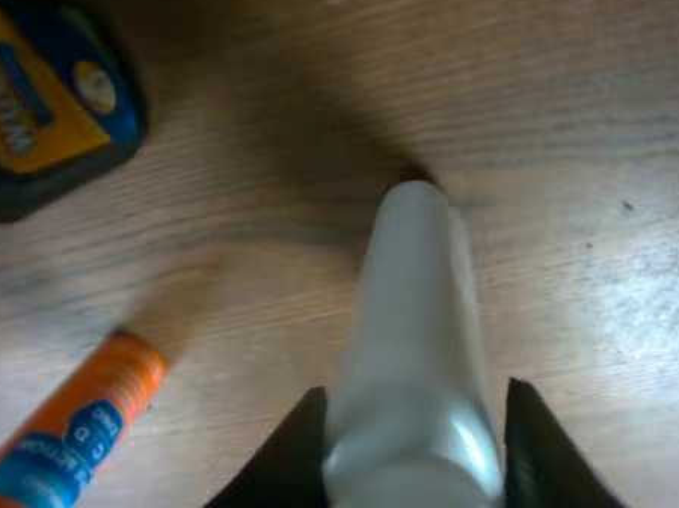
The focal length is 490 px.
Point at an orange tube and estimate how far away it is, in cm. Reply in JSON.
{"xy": [35, 475], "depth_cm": 14.0}
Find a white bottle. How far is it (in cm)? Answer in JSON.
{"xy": [411, 440], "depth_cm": 7.5}
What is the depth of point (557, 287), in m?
0.172
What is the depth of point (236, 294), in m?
0.182
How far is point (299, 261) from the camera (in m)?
0.174
